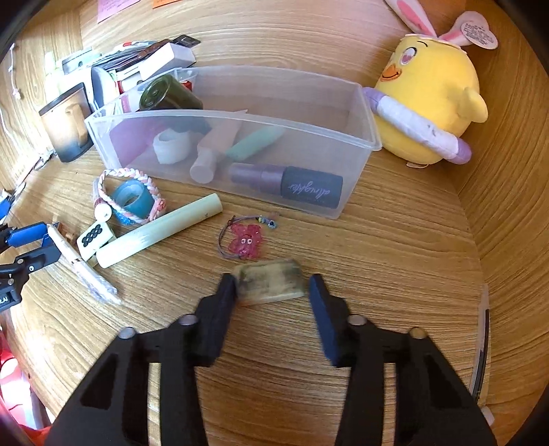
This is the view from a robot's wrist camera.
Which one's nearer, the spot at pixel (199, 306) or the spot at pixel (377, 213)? the spot at pixel (199, 306)
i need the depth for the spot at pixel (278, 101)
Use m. around 0.235m
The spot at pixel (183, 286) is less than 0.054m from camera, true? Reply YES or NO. NO
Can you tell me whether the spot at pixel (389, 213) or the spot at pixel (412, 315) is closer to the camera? the spot at pixel (412, 315)
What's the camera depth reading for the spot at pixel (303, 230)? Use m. around 0.156m
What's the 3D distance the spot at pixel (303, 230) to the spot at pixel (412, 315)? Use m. around 0.105m
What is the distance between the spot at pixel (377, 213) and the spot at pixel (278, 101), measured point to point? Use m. around 0.182m
